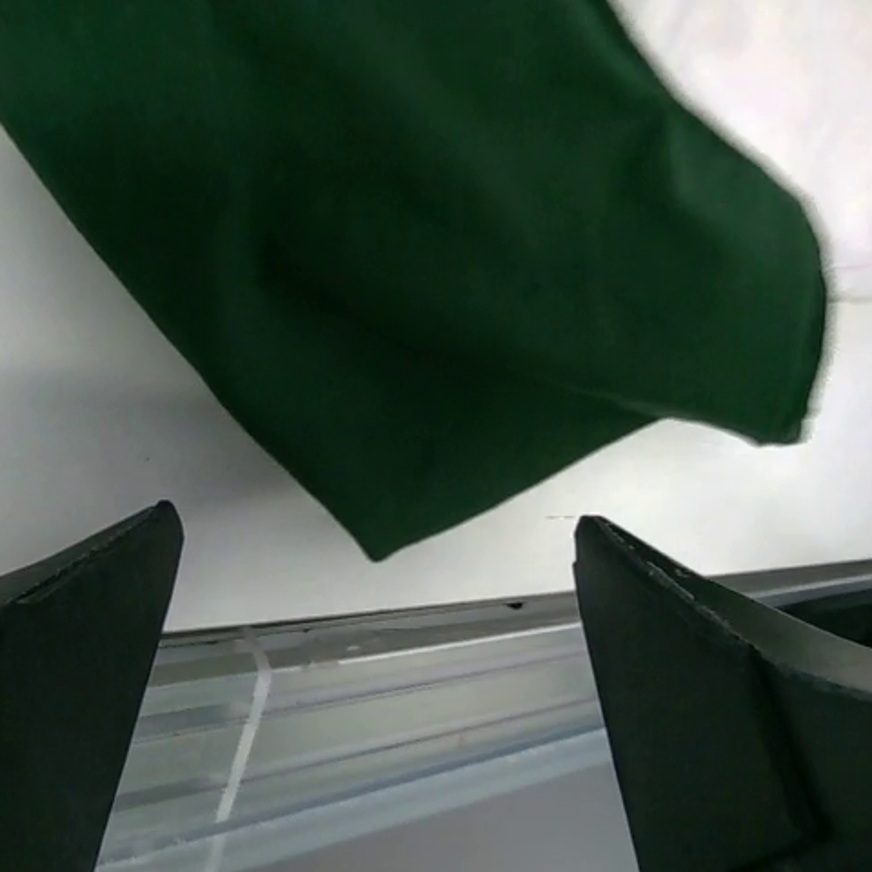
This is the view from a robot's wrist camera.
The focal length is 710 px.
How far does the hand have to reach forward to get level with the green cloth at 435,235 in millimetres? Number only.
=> 62
